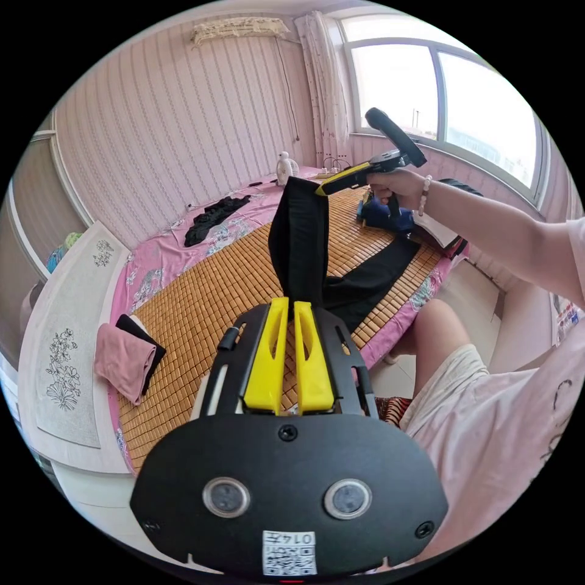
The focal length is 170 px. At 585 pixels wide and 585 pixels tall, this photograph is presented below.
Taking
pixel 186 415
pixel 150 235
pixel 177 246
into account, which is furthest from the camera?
pixel 150 235

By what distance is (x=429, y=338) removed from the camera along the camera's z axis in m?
0.546

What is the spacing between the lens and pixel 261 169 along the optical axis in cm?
217.3

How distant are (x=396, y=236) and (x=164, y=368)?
1559 mm

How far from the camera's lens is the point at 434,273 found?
75.9 cm

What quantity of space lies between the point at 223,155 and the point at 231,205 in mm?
1050

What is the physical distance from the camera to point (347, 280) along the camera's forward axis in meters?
0.808

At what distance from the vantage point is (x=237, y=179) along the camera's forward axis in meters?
2.096

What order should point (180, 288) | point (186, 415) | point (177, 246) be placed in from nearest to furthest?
point (186, 415) < point (180, 288) < point (177, 246)

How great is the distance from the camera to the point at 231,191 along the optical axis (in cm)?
212.7

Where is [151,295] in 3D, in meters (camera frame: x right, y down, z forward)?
(-1.101, -0.025, 1.055)

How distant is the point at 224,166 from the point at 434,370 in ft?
9.555

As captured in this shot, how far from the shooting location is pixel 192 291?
0.966 meters

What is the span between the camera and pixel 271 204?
148.5 centimetres

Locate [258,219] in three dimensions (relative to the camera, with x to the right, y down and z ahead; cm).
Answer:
(-30.5, -67.6, 135.4)

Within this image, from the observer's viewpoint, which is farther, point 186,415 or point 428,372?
point 186,415

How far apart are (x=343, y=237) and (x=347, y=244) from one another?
0.073m

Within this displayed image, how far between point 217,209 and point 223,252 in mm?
752

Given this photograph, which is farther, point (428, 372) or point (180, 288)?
point (180, 288)

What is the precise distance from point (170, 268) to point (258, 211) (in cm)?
91.7

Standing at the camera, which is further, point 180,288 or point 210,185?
point 210,185

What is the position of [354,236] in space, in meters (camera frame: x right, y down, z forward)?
(0.392, -0.399, 1.020)

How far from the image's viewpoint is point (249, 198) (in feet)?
5.584
